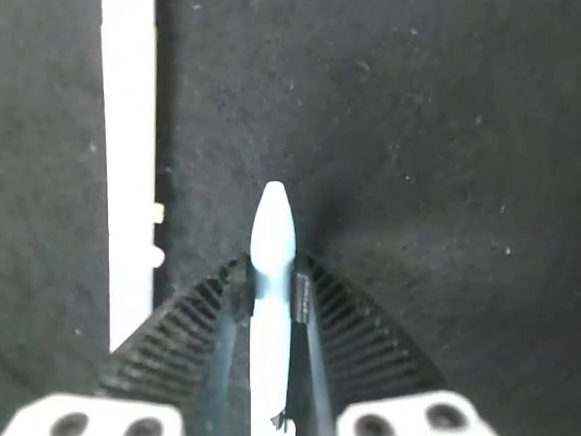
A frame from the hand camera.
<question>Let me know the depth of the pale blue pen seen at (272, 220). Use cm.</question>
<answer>12.9 centimetres or so.</answer>
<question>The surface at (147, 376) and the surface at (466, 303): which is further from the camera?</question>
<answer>the surface at (466, 303)</answer>
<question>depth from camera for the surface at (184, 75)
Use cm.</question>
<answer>Maybe 12.3 centimetres.</answer>
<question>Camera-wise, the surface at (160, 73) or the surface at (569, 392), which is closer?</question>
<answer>The surface at (160, 73) is closer to the camera.</answer>
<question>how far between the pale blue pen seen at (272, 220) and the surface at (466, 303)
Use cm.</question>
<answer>6.6 centimetres or so.</answer>
